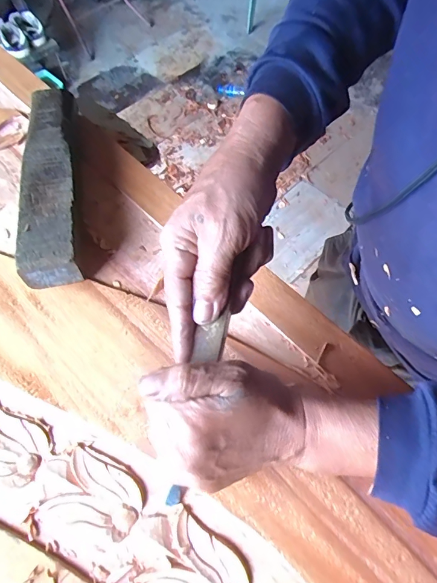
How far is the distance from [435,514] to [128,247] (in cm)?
35.3

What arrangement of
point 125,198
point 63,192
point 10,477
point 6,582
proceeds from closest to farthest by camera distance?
1. point 6,582
2. point 10,477
3. point 63,192
4. point 125,198

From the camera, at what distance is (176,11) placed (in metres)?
2.325

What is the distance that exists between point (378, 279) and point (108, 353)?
0.259m

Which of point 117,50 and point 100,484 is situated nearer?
point 100,484

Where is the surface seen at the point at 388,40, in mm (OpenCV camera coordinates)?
(151, -224, 345)

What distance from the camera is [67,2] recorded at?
6.692 feet

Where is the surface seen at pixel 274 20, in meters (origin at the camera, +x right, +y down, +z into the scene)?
(0.346, -1.664, 2.373)

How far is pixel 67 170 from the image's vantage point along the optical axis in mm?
416

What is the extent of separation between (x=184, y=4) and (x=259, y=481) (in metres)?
2.825

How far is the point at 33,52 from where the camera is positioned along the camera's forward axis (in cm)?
163.0

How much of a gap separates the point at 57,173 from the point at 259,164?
0.810 feet

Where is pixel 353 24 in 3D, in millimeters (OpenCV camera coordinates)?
(107, -212, 307)

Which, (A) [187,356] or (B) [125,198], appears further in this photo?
(B) [125,198]

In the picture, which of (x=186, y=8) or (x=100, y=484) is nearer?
(x=100, y=484)

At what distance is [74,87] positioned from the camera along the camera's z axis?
192.4cm

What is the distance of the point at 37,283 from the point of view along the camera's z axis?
38.4 centimetres

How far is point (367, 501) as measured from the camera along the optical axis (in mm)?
304

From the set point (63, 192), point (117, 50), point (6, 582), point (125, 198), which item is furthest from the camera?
point (117, 50)

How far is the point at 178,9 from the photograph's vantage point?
2346 millimetres

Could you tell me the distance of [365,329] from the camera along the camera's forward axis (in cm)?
49.5

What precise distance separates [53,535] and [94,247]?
266 millimetres

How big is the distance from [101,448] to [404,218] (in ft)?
1.012
